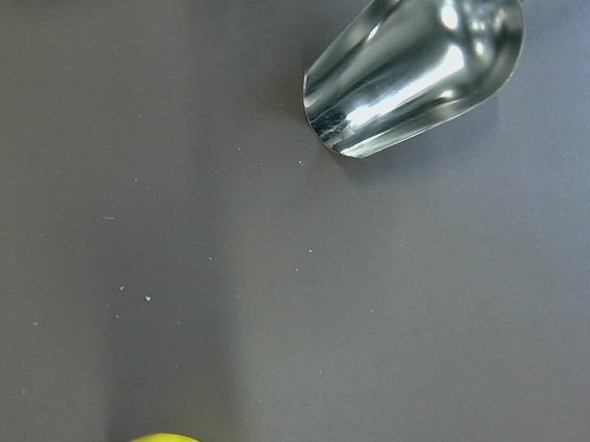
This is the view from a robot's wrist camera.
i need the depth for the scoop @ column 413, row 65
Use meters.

0.313 m

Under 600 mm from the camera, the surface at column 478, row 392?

Yes

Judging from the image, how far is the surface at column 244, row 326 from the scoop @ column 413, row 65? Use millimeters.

212 mm

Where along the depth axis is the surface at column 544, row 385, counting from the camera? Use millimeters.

341 mm

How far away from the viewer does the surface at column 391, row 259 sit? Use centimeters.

34.1 cm

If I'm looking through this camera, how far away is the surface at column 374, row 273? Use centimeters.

34.1 cm

